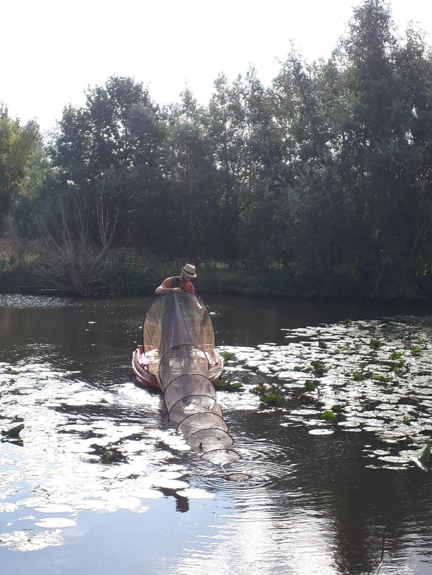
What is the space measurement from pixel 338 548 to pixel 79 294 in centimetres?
2259

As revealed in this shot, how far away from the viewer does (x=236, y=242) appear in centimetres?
3181

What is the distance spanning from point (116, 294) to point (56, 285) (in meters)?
2.55

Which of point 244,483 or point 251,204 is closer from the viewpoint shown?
point 244,483

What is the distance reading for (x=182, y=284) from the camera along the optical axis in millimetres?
11461

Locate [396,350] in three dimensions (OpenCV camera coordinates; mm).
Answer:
(3911, 1368, 14188)

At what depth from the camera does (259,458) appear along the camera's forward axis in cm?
746

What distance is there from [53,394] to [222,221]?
74.6 feet

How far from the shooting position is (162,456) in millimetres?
7434

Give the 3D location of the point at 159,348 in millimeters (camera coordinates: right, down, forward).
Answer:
(-941, 1018, 10852)

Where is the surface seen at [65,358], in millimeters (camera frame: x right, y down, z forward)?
(-3105, 1459, 13508)

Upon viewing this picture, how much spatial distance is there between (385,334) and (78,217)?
19.4m

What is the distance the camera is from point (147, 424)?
871 centimetres

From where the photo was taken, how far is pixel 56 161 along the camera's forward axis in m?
34.6

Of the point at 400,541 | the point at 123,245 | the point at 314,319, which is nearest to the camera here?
the point at 400,541

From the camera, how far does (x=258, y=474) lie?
7008 mm

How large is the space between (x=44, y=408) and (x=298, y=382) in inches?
168

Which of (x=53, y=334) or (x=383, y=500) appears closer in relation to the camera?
(x=383, y=500)

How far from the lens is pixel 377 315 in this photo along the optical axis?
21.3m

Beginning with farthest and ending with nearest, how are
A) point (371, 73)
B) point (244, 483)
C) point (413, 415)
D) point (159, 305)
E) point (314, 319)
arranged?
point (371, 73), point (314, 319), point (159, 305), point (413, 415), point (244, 483)

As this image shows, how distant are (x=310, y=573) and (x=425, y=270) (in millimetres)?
23990

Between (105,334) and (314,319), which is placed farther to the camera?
(314,319)

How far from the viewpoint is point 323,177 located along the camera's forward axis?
2653 centimetres
